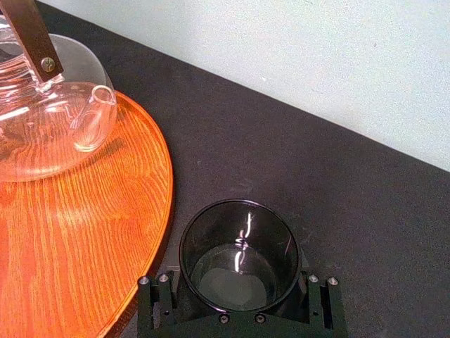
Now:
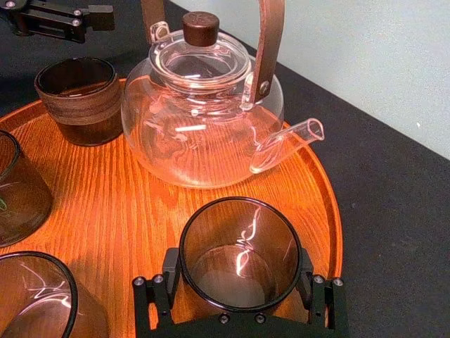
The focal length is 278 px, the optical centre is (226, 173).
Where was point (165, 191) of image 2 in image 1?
[2, 190]
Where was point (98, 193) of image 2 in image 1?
out of view
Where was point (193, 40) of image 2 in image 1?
out of view
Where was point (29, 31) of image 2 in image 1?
out of view
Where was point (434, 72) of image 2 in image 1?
[257, 27]
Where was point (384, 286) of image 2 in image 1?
hidden
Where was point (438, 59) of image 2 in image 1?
[255, 14]
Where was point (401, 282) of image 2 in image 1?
hidden
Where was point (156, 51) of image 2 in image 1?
out of view
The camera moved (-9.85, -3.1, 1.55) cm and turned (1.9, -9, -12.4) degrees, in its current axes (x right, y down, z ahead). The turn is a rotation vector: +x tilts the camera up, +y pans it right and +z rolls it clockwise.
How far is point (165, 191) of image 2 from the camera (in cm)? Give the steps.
In image 1: (2, 190)
Lens distortion: small
Corrected for the turn = (2, 190) rotated by (-1.9, 9, 12.4) degrees = (67, 158)
Disparity in x = 67 − 165 = -98 px
Pixels from centre = 67 − 226 = -159 px
Depth = (focal length × move right − pixels from centre × move ahead) / disparity = (278 × (-9.85) − (-159) × 1.55) / (-98) = (-2738.3 − (-246.45)) / (-98) = -2491.85 / (-98) = 25.4 cm
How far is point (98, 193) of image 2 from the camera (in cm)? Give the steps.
In image 1: out of view, so can't triangulate
Depth ≈ 24.0 cm
